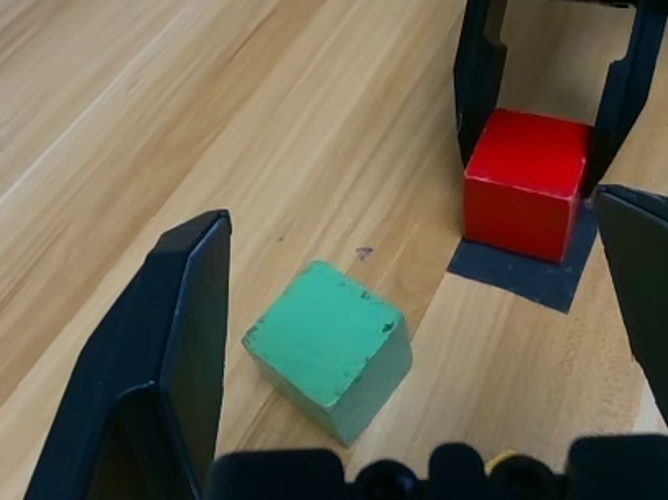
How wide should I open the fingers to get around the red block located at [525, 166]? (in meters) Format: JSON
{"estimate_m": 0.041}
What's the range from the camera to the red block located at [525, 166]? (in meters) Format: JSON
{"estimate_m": 0.243}
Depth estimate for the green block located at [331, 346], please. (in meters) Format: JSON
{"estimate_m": 0.214}
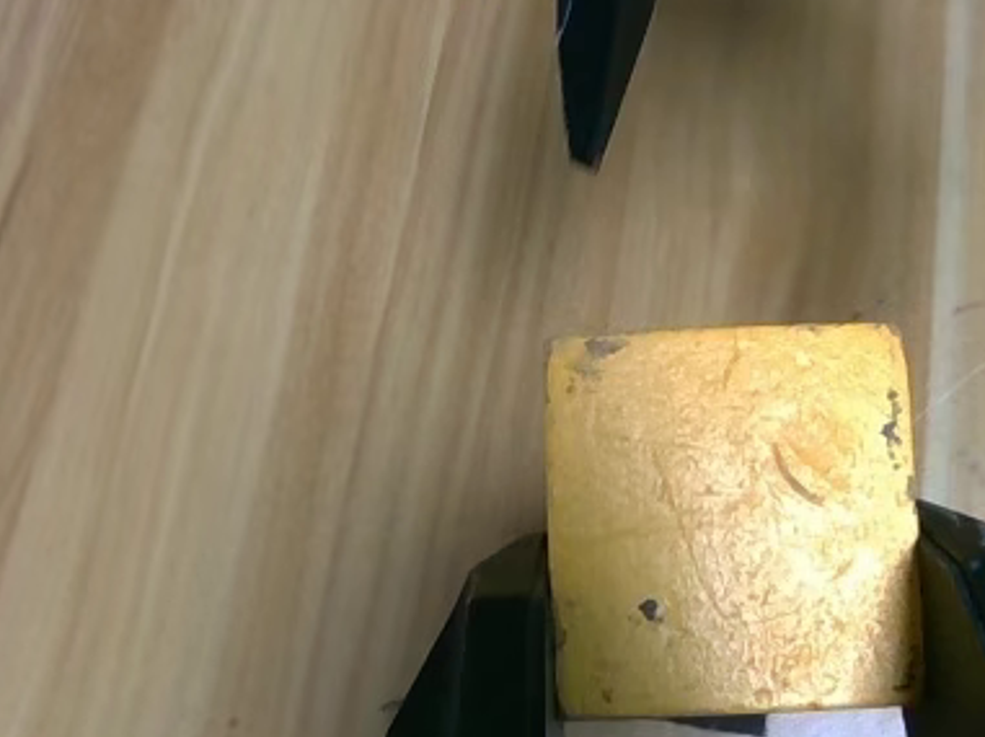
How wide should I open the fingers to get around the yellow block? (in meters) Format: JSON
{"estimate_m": 0.039}
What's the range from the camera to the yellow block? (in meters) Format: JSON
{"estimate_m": 0.110}
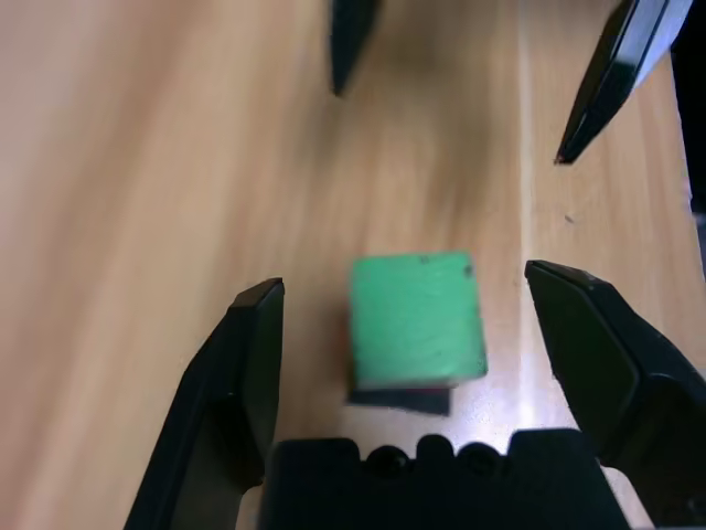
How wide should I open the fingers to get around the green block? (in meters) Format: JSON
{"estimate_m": 0.042}
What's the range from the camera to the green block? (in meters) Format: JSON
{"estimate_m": 0.145}
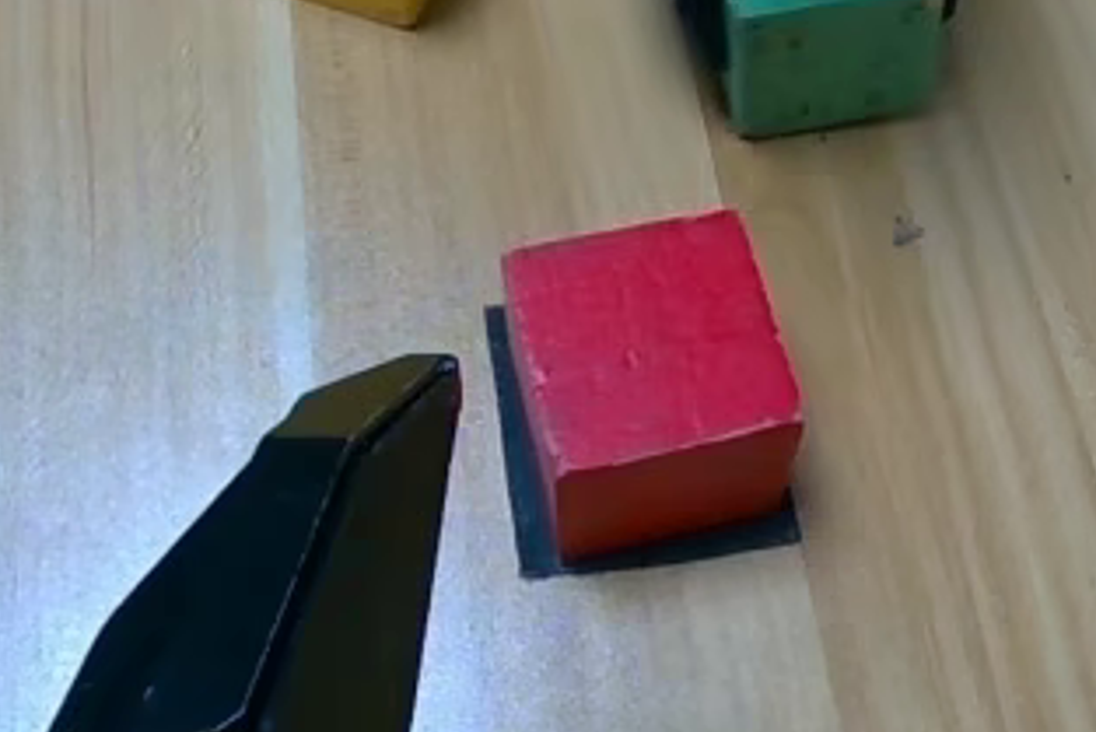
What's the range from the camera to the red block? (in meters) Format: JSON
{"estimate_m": 0.222}
